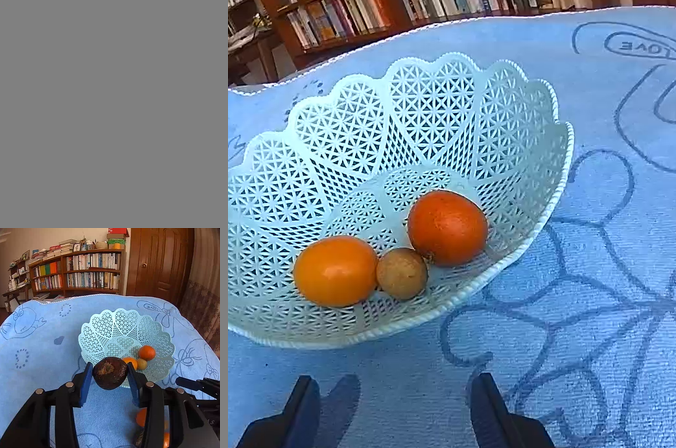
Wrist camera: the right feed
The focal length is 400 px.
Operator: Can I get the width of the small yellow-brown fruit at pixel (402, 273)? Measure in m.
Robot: I'd say 0.025 meters.
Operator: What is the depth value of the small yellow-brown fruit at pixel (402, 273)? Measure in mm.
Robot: About 189 millimeters from the camera.
